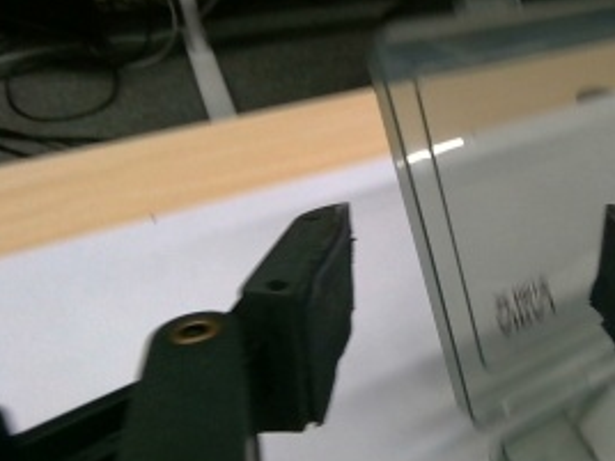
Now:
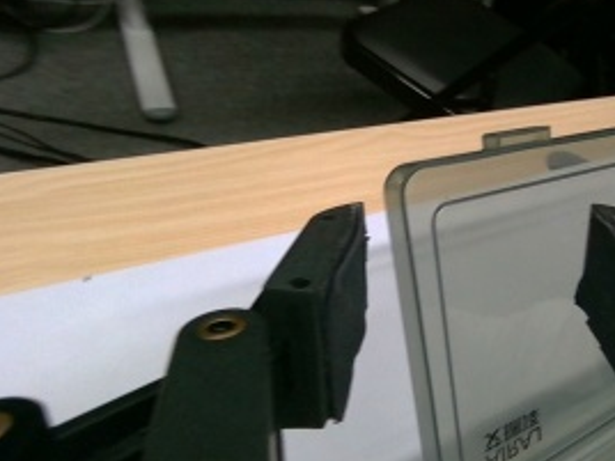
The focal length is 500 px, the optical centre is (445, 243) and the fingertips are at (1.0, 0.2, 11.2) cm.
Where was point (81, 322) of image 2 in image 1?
[150, 253]
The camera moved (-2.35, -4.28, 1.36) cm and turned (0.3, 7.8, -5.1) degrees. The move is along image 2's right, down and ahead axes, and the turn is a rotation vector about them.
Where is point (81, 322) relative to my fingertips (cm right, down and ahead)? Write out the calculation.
Match in image 1: (150, 253)
Lens distortion: small
Without the rotation = (150, 253) rotated by (-0.3, -7.8, 5.1) degrees = (50, 225)
Shift in y = 225 - 322 = -97 px
Pixels from centre = 225 - 243 = -18 px
Depth = (focal length * move down - pixels from centre * move ahead) / shift = (500 * (-4.28) - (-18) * 1.36) / (-97) = (-2140 - (-24.48)) / (-97) = -2115.52 / (-97) = 21.8 cm
Right of the camera ~ -16.0 cm
Down from the camera ~ 3.5 cm
From the fingertips = (right, down, depth) - fingertips = (-16.0, 3.5, 21.8) - (1.0, 0.2, 11.2) = (-17.0, 3.3, 10.6) cm
Between the fingers? no
